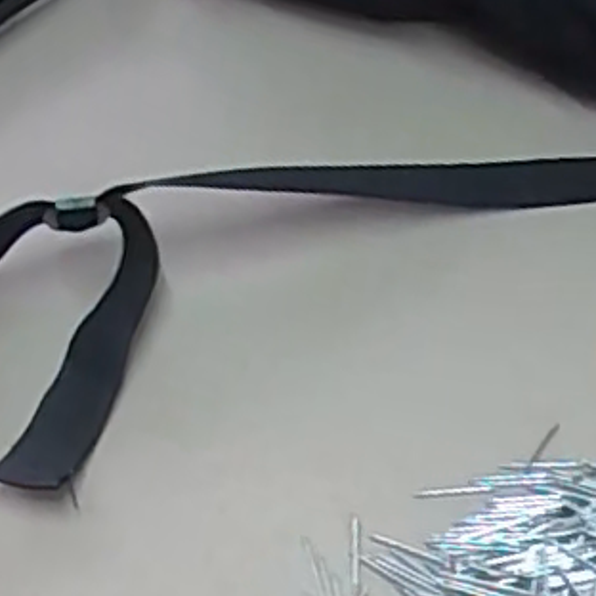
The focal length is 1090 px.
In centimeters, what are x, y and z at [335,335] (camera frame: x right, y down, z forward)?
(1.3, 1.3, 37.4)

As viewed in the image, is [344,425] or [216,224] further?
[216,224]

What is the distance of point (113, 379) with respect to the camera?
0.35 m

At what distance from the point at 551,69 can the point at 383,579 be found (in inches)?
9.35

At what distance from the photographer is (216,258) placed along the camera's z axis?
1.297ft

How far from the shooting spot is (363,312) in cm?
38.0

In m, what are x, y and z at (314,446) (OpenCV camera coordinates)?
(0.005, 0.046, 0.335)

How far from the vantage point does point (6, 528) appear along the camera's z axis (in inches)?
12.73

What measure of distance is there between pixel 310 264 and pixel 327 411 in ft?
0.21

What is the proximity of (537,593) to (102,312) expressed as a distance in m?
0.17

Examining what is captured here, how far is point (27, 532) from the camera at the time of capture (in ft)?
1.05

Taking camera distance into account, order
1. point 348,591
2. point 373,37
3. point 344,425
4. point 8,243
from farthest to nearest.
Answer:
point 373,37 > point 8,243 > point 344,425 > point 348,591

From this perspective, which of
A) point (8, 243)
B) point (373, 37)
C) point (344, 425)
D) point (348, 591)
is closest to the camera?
point (348, 591)

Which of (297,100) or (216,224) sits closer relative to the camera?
(216,224)

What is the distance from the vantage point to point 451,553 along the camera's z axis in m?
0.30

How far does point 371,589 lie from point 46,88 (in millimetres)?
316

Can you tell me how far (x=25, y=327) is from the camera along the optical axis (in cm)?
37.1

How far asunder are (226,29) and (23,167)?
0.371ft

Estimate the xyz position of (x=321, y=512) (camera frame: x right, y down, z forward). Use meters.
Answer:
(0.007, 0.062, 0.314)

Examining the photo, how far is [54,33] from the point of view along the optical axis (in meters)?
0.52

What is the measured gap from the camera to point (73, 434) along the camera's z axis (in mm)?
341

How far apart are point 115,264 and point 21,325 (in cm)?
4.2
